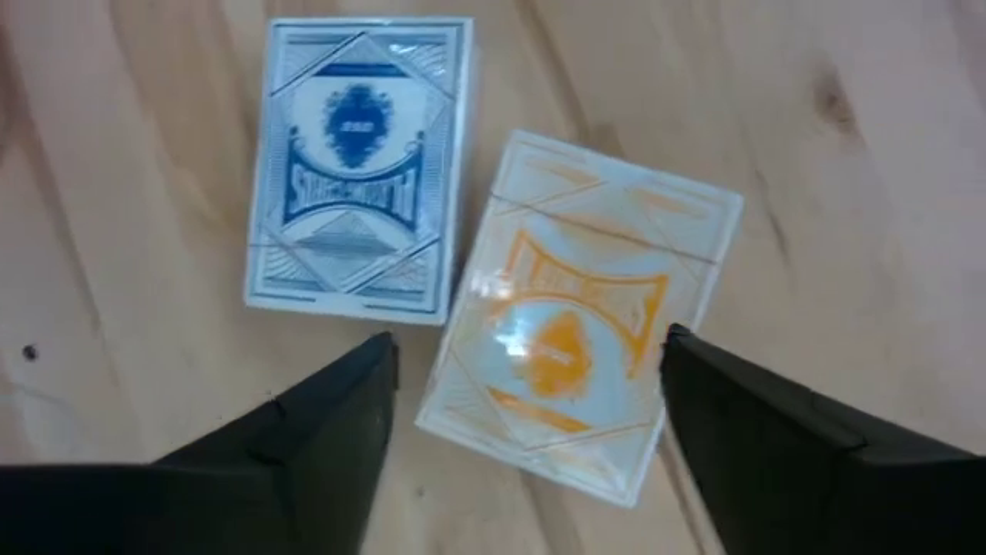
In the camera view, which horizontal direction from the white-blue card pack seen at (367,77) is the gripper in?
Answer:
right
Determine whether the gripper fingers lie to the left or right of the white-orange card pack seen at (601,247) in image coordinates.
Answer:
left
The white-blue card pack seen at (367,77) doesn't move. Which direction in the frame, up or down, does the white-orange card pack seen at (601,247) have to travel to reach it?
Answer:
up
